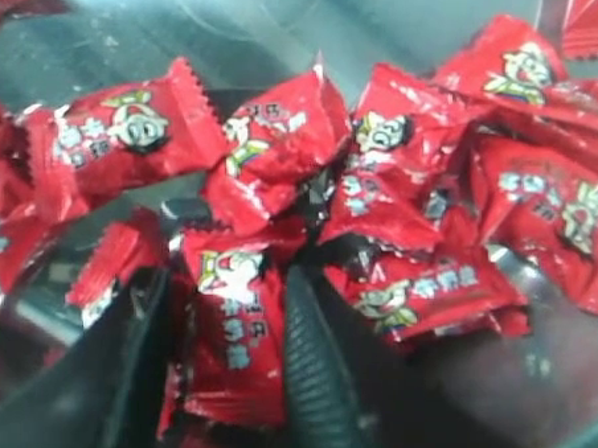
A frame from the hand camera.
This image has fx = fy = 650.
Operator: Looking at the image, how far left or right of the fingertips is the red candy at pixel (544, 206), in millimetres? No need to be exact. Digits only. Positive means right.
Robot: 62
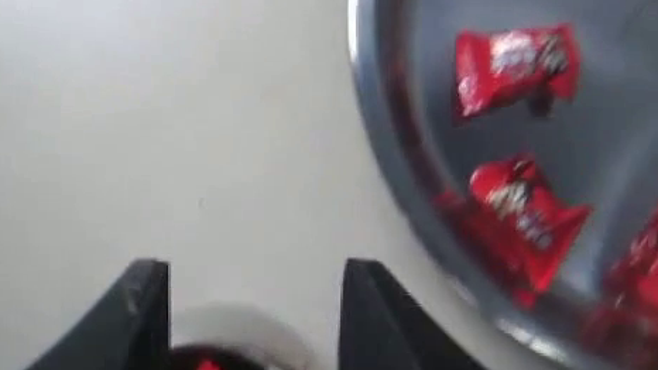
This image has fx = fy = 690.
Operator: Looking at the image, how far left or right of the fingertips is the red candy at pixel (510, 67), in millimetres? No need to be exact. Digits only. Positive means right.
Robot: 86
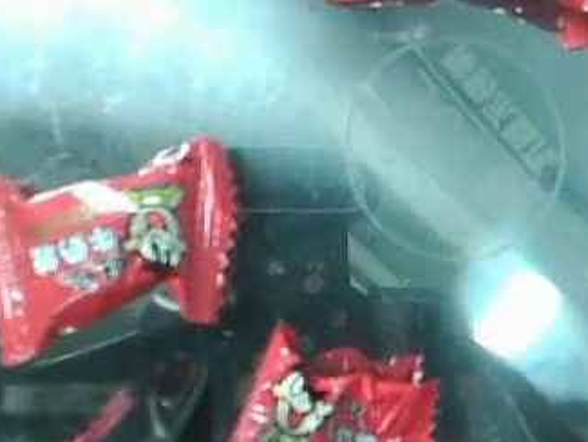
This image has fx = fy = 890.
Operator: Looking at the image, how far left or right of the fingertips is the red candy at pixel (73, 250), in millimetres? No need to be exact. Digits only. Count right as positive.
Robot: -40
